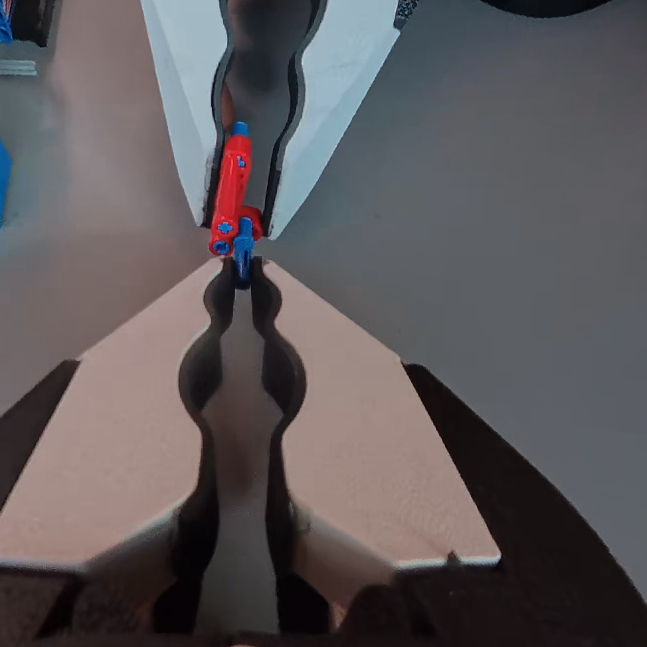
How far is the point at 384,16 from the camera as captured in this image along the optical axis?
0.460ft

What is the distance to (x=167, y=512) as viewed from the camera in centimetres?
6.7

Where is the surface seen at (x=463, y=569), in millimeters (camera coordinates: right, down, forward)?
(16, 29, 68)

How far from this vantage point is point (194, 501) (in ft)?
0.230

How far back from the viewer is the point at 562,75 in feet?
0.807

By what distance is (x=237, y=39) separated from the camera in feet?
0.689

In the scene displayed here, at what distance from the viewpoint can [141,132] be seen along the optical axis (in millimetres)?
183

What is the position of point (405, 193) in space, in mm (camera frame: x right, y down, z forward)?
(27, -48, 201)

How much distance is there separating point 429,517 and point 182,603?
9.0cm

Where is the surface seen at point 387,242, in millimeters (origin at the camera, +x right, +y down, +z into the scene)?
(20, -28, 191)

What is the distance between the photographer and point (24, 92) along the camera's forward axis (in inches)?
6.94

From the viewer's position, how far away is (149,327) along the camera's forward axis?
0.330ft

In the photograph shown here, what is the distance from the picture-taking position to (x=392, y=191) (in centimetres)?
20.0
